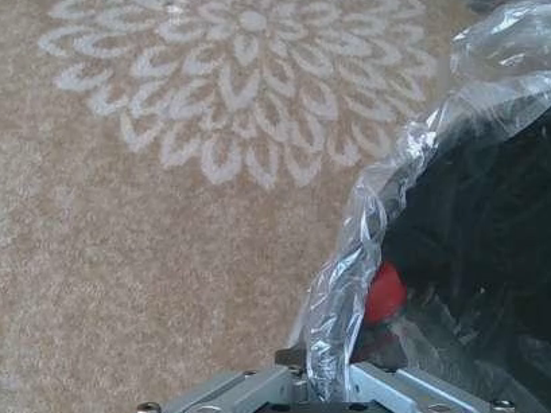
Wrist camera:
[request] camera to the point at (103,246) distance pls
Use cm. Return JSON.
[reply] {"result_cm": 46.2}
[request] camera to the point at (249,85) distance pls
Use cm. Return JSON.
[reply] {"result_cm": 57.6}
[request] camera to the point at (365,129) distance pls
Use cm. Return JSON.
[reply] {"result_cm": 57.8}
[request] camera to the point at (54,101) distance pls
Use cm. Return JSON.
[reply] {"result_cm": 52.1}
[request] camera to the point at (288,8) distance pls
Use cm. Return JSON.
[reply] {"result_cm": 64.0}
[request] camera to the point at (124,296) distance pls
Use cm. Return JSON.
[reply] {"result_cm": 44.5}
